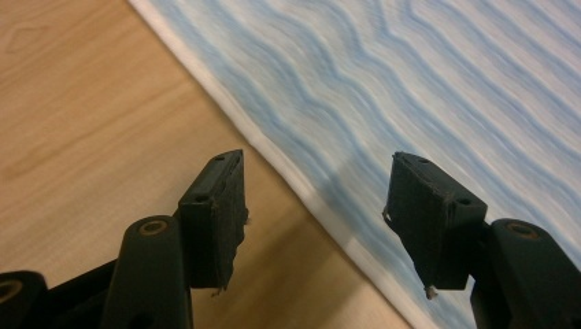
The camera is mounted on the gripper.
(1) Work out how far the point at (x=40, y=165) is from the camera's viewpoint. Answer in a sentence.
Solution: It's roughly 0.128 m from the lens.
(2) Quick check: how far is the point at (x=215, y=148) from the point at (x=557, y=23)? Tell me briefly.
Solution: Around 0.192 m, point to point.
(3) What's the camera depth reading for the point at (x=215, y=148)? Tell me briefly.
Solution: Approximately 0.133 m.
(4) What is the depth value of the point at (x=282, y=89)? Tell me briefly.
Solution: 0.143 m.
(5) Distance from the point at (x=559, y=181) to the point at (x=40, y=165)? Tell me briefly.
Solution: Straight line: 0.231 m.
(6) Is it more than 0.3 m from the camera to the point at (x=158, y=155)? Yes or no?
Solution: No
